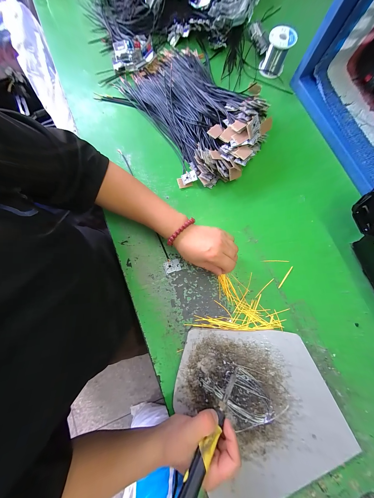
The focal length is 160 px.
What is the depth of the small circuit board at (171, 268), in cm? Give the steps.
Endpoints: (164, 269), (180, 263)
True size ≈ 3.5 cm
Size in pixels = sqrt((180 - 164)^2 + (269 - 263)^2) = 17 px
Distance from the camera = focal length * true size / size in pixels = 160 * 3.5 / 17 = 32.9 cm
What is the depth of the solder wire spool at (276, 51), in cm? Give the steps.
Endpoints: (288, 26), (263, 76)
True size ≈ 14.1 cm
Size in pixels = sqrt((288 - 263)^2 + (76 - 26)^2) = 56 px
Distance from the camera = focal length * true size / size in pixels = 160 * 14.1 / 56 = 40.3 cm
